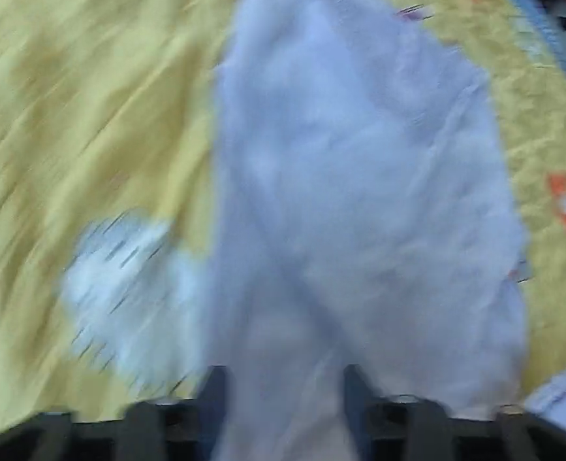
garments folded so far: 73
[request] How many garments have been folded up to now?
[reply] So far, 73 garments have been folded.
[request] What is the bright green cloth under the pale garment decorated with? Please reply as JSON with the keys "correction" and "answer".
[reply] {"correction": "The cloth underneath is yellow, not bright green.", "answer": "It has a pale bluish-white patch on the left and some small reddish marks on the right."}
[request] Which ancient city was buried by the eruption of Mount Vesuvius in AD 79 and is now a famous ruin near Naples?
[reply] Pompeii
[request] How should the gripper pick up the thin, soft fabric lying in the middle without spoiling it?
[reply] Pinch a fold or an edge gently and lift slowly so the fabric doesn't snag or stretch.
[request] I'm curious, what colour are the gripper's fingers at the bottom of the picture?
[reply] Black or very dark
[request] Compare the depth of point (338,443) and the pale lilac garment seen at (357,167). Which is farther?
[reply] the pale lilac garment seen at (357,167)
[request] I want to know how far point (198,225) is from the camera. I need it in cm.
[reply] I'd estimate 20.8 centimeters.
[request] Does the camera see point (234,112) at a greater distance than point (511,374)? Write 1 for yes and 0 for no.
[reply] 0
